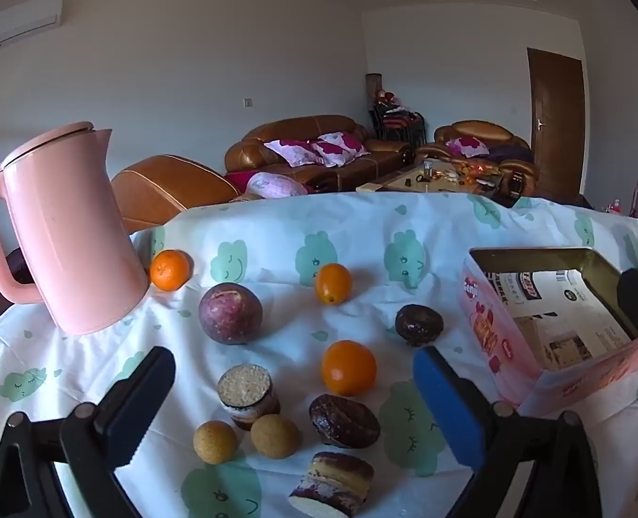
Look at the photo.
Point 141,331 lies at roughly 0.22 meters from the camera.
The z-distance from the camera to point 374,403 is 0.17 meters.
The range from the camera to point 508,148 is 2.80 meters.
Looking at point 187,66 and point 491,381, what sits nearer the lens is point 491,381.
Going straight from point 374,403 to point 292,37 covers 3.68 meters.
Between point 292,37 and point 166,134, the one that lies farther from the camera is point 292,37.
